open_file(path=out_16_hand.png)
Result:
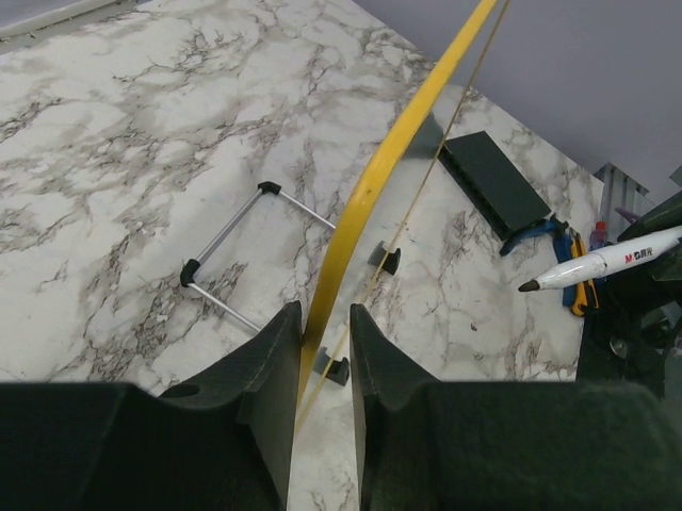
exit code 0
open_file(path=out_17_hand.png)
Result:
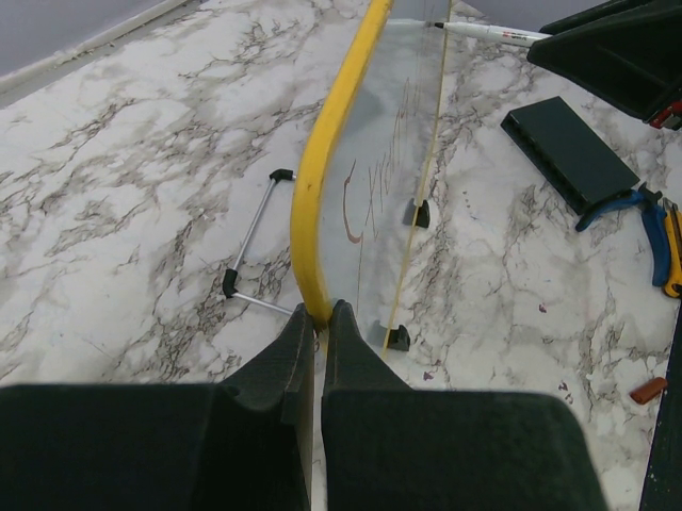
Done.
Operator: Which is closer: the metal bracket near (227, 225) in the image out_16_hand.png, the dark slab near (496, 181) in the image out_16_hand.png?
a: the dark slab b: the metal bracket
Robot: b: the metal bracket
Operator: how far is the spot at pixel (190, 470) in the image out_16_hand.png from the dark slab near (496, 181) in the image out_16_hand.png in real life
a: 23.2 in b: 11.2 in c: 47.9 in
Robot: a: 23.2 in
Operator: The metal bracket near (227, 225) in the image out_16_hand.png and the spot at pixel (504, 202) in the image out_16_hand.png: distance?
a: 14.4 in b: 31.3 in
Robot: a: 14.4 in
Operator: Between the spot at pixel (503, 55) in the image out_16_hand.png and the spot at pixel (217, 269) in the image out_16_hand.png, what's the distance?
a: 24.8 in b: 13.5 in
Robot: a: 24.8 in
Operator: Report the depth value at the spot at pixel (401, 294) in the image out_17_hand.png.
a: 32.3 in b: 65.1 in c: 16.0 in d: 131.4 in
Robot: c: 16.0 in
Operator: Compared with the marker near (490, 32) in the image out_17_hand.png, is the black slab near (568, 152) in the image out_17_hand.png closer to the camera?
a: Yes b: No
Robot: b: No
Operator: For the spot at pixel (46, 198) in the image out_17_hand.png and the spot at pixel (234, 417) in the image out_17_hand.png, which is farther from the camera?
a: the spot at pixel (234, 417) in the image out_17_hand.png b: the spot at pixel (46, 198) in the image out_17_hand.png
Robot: b: the spot at pixel (46, 198) in the image out_17_hand.png
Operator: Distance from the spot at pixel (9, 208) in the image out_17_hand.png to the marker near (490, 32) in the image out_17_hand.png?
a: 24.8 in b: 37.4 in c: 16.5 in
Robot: c: 16.5 in
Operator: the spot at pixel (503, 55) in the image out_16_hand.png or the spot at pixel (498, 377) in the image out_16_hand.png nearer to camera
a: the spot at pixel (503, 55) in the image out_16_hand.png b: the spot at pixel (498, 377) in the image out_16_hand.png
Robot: b: the spot at pixel (498, 377) in the image out_16_hand.png
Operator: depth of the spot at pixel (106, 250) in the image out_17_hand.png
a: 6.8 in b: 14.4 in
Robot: b: 14.4 in
